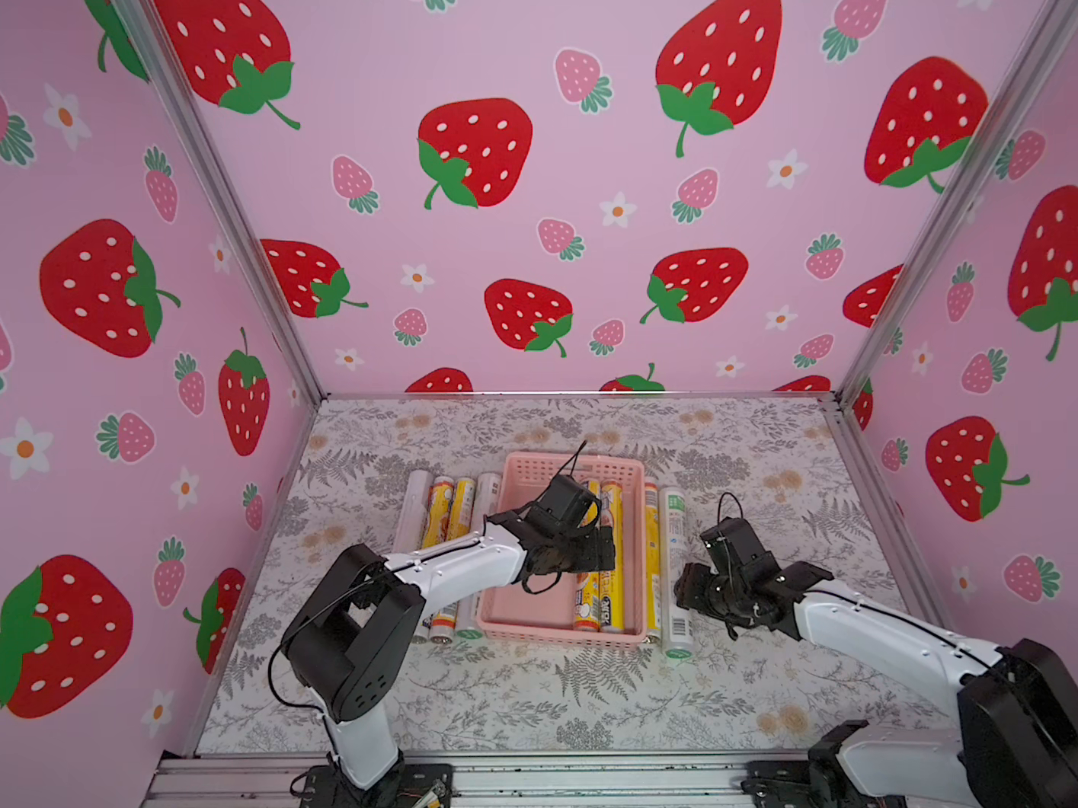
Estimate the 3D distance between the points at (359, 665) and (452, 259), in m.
0.777
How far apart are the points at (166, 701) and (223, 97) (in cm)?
87.7
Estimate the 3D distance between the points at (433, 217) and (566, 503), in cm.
58.2
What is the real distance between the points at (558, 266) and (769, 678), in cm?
78.3
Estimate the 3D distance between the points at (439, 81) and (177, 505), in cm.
73.0
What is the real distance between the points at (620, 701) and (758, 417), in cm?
67.6
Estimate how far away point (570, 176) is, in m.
0.916
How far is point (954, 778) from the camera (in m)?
0.492
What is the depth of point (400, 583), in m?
0.502
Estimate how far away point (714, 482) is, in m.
1.097
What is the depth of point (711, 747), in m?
0.794
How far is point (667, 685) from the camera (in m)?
0.850
